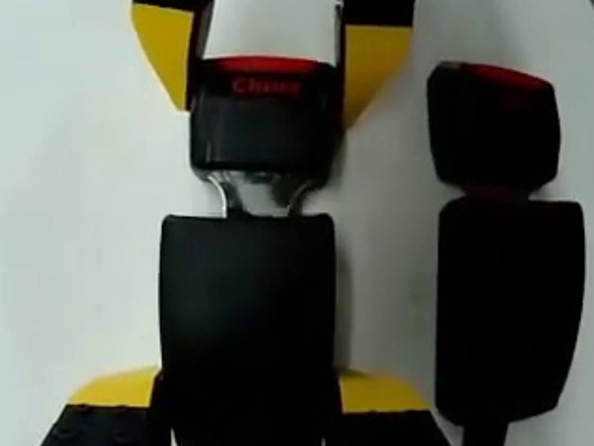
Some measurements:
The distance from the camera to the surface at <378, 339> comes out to 13.6cm.
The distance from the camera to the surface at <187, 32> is 10.9cm.
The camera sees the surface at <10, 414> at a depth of 12.3cm.
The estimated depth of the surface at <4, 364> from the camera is 12.8cm.
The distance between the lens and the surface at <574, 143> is 15.4cm.
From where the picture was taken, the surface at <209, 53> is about 16.0cm away.
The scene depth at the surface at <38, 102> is 15.4cm.
